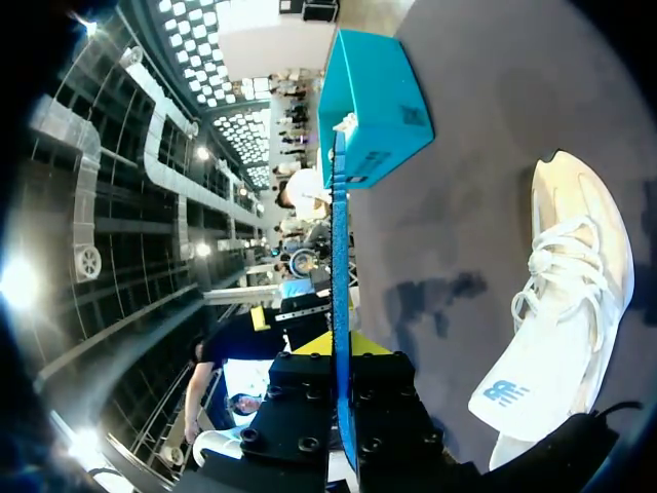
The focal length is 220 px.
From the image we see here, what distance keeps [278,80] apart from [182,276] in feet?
22.095

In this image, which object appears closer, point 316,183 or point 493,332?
point 493,332

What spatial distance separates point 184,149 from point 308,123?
4.425 m

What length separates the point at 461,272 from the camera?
11.95 inches

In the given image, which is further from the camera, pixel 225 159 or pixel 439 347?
pixel 225 159

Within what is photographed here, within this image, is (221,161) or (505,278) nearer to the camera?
(505,278)

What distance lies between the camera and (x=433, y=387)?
1.233 ft

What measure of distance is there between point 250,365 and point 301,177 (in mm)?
1934

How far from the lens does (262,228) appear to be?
7.675 metres

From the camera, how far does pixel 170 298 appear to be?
492.5 centimetres

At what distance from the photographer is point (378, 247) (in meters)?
0.645

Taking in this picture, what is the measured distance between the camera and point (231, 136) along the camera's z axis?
6.392 metres

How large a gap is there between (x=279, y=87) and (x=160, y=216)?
205.83 inches

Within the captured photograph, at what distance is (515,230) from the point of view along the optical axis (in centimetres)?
19.5

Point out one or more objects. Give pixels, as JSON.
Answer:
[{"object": "insole", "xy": [339, 257]}, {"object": "shoe", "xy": [559, 308]}]

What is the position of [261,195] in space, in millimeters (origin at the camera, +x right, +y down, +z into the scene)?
(-3050, -2121, 7479)

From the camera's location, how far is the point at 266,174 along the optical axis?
7.246 m

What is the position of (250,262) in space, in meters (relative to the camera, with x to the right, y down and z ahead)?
(-3.428, 0.372, 7.549)
